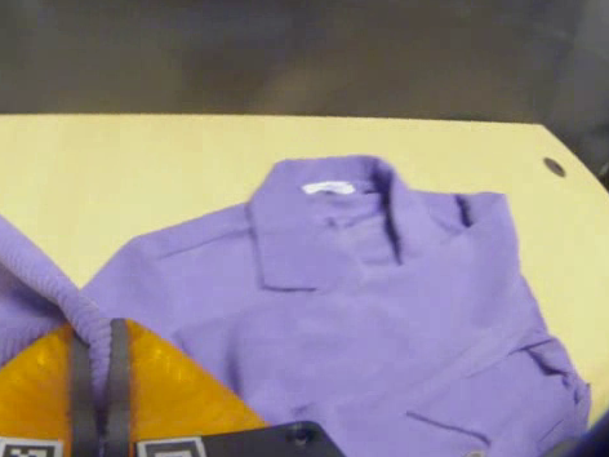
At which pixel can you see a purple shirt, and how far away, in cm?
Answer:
(370, 324), 31 centimetres
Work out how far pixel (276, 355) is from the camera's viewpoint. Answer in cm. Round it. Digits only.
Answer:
26
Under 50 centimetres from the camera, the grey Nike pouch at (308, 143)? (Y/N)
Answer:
not in this picture
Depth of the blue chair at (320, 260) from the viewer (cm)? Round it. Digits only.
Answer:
not in frame
